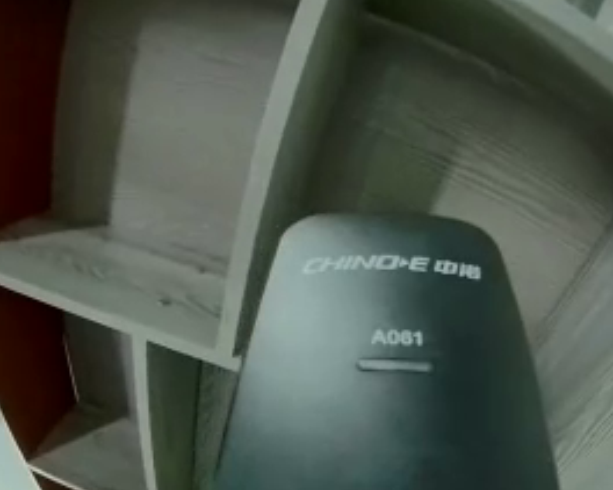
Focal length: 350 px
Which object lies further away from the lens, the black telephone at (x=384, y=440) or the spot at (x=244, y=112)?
spot at (x=244, y=112)
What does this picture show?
A dark, tapered plastic object with pale printed lettering is seen close up in front of greyish wooden shelving with several compartments.
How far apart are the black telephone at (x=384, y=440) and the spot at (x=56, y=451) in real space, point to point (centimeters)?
53.8
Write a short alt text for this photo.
Close-up of a dark plastic device in front of wood-grain shelves.
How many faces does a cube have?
A cube has six faces.
